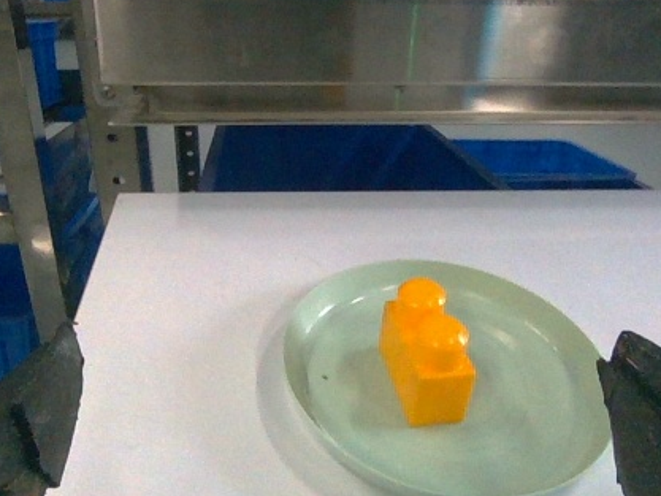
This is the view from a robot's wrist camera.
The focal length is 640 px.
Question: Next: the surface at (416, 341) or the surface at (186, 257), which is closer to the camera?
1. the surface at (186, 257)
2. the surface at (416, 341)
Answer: 2. the surface at (416, 341)

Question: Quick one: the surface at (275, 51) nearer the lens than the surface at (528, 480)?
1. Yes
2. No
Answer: 2. No

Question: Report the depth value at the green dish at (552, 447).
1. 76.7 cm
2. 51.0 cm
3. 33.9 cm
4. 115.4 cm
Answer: 3. 33.9 cm

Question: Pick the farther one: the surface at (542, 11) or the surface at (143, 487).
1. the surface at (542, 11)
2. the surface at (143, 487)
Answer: 1. the surface at (542, 11)

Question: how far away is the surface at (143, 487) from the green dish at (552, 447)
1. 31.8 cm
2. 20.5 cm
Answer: 2. 20.5 cm

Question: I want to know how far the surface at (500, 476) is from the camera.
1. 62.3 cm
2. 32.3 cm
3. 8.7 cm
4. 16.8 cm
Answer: 2. 32.3 cm

